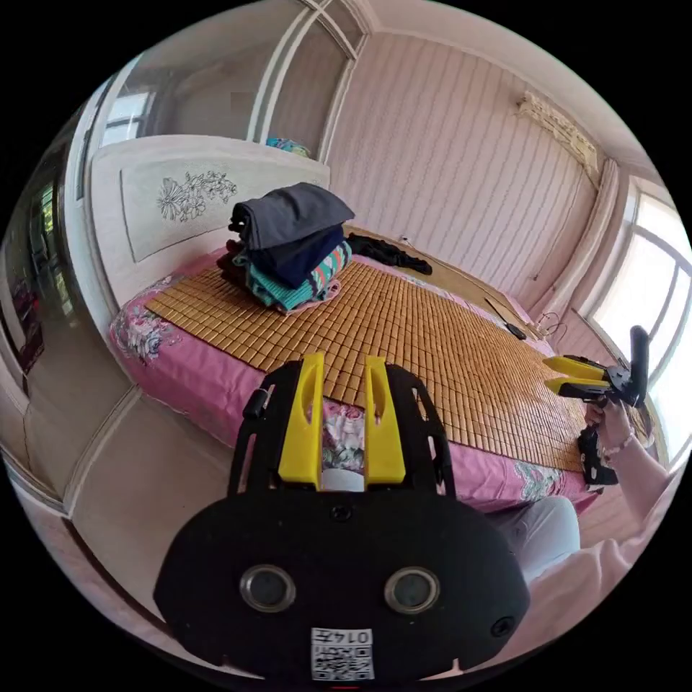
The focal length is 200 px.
The point at [392, 189] closer than the point at [195, 393]? Yes or no?

No.

Estimate how far from the lens the point at [464, 383] is.

51.3 cm.

Now determine: the point at [463, 207] or the point at [352, 330], which is farther from the camera?

The point at [463, 207].

Say whether the point at [339, 228] sits closer to the lens than the point at [414, 214] does. Yes or no?

Yes.

Please give distance of the point at [339, 228] from the point at [414, 214].

146.4 cm.

Distance of the point at [463, 207] relative to the point at [392, 189]?

64.5 cm.

